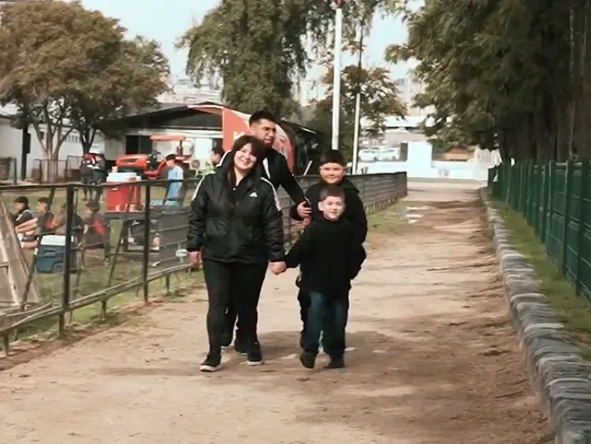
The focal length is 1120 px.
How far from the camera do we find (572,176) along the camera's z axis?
38.5 ft

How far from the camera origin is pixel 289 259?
7941 mm

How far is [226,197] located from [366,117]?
66383 mm

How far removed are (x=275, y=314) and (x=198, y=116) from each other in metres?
46.5

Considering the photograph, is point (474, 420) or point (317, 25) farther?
point (317, 25)

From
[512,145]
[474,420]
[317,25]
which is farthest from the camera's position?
[317,25]

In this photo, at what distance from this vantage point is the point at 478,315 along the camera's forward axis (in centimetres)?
1103

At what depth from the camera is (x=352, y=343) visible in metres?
9.33

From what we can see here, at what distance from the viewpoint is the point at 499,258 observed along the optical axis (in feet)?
48.6

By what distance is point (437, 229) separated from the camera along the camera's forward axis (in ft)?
85.7

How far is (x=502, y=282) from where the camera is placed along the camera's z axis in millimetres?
12975

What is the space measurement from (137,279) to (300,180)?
722 centimetres

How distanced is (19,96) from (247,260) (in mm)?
50557

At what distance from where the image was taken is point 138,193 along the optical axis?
37.0ft

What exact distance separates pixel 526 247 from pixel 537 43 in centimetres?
947

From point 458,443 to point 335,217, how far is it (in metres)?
2.32

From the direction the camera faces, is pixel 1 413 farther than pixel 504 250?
No

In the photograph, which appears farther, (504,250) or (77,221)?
(504,250)

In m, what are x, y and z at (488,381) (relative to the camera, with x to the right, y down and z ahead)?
(1.32, 1.09, 7.67)

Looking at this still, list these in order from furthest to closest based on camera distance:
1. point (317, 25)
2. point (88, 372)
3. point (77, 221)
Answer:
1. point (317, 25)
2. point (77, 221)
3. point (88, 372)

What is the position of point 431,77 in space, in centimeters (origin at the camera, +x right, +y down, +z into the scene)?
(487, -517, 4023)

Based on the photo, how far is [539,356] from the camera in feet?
22.6

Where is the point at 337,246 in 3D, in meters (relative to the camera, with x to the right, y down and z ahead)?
(0.30, 0.17, 7.90)
